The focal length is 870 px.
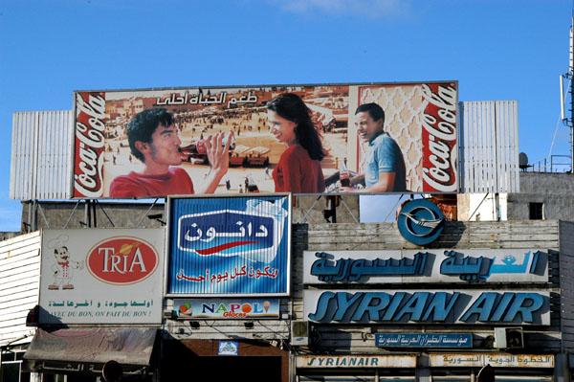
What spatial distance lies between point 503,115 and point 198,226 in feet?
38.0

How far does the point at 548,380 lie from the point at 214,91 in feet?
49.7

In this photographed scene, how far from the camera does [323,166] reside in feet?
101

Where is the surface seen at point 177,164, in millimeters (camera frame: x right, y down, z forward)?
(-3965, -970, 31484)

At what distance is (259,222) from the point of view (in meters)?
29.5

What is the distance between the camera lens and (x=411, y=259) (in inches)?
1113

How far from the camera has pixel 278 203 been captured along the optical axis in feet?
97.0

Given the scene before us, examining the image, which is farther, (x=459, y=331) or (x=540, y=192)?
(x=540, y=192)

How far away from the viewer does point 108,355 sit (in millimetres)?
28672

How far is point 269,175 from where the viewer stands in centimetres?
3086

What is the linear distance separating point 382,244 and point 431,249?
1.65 m

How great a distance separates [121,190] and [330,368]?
1006cm

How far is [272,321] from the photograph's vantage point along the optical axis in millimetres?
28719

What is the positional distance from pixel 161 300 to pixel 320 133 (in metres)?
8.09

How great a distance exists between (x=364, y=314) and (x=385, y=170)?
5.38 meters

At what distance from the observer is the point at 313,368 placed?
2805cm

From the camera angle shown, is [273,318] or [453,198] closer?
[273,318]

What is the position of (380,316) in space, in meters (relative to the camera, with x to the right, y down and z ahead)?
(3.01, 4.05, 28.11)

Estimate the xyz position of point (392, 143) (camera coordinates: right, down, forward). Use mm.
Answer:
(3748, -1696, 30844)

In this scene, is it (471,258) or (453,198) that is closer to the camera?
(471,258)

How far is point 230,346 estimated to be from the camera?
28672 millimetres
